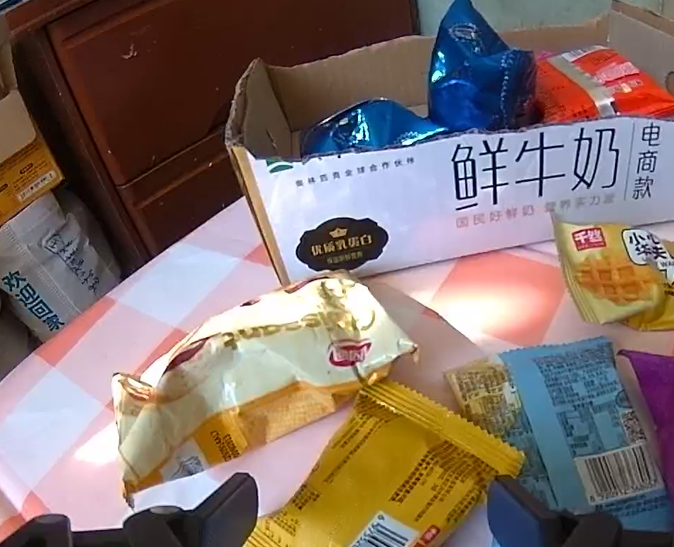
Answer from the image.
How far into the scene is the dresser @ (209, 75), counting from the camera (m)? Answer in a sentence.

I'd estimate 0.515 m.

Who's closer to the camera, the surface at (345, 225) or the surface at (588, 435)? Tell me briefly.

Looks like the surface at (588, 435).

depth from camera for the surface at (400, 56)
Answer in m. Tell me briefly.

Maybe 0.377 m.

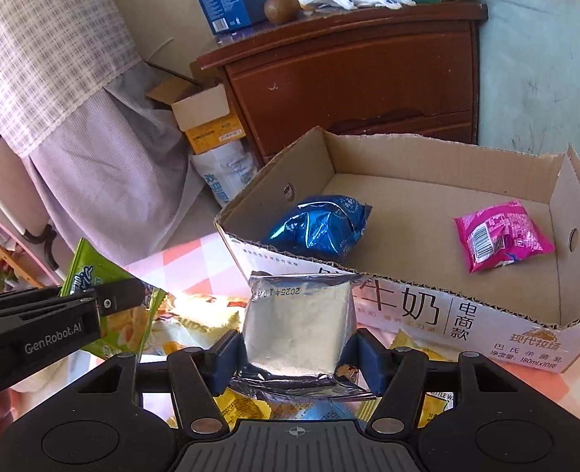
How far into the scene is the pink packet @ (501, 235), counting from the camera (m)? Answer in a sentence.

I'd estimate 0.202 m.

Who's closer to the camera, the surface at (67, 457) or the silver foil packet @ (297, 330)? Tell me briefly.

Looks like the surface at (67, 457).

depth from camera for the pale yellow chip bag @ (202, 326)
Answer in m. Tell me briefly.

Maybe 0.230 m.

